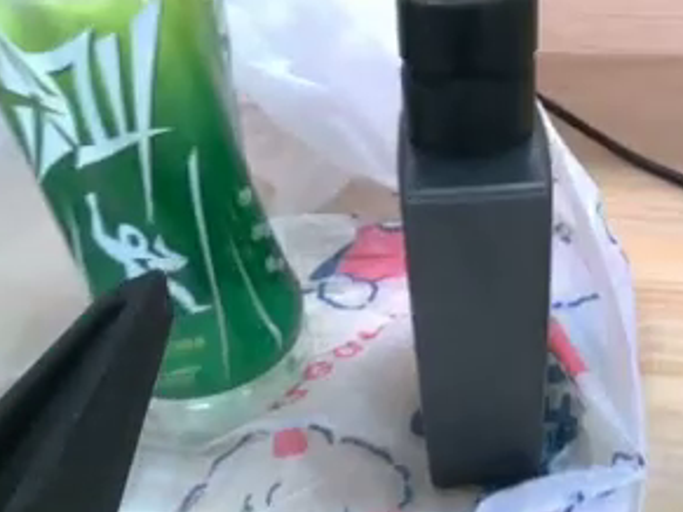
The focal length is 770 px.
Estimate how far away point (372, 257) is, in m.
0.322
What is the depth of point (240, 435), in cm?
25.6
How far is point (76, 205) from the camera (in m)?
0.205
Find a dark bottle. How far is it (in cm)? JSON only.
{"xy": [475, 151], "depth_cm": 17.7}
